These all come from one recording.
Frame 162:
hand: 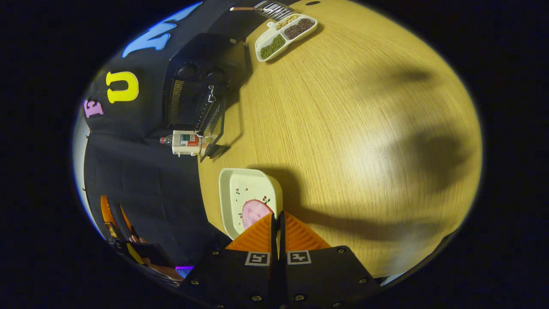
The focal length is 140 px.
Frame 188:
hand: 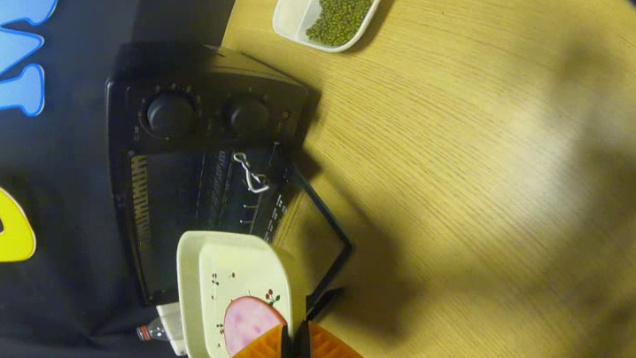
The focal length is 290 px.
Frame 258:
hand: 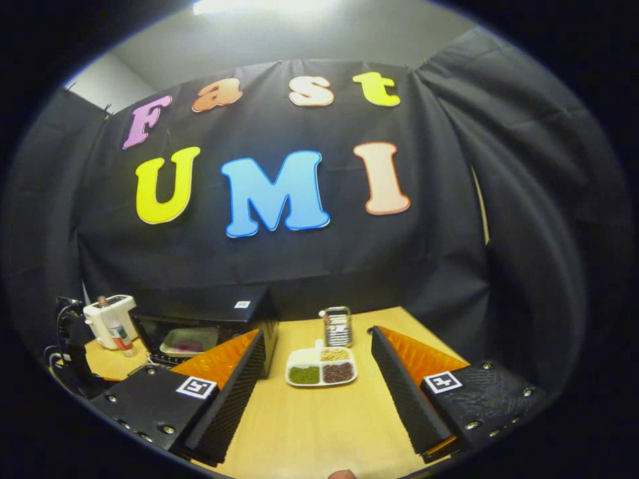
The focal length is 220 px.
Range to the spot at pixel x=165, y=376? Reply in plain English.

Estimated at 5.8 centimetres.

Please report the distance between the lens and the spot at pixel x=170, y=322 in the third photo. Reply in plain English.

Roughly 33.6 centimetres.

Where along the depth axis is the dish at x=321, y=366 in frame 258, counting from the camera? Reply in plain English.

It's 39.5 centimetres away.

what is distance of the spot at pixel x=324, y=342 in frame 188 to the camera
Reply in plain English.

The spot at pixel x=324, y=342 in frame 188 sits about 10.9 centimetres away.

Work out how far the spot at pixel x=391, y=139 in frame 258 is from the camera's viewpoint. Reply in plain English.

That's 68.8 centimetres.

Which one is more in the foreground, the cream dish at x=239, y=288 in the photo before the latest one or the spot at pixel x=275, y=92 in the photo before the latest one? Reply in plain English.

The cream dish at x=239, y=288 in the photo before the latest one, I think.

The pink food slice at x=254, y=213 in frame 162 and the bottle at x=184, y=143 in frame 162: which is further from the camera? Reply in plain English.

Farther: the bottle

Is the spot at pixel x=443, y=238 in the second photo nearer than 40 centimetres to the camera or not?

yes

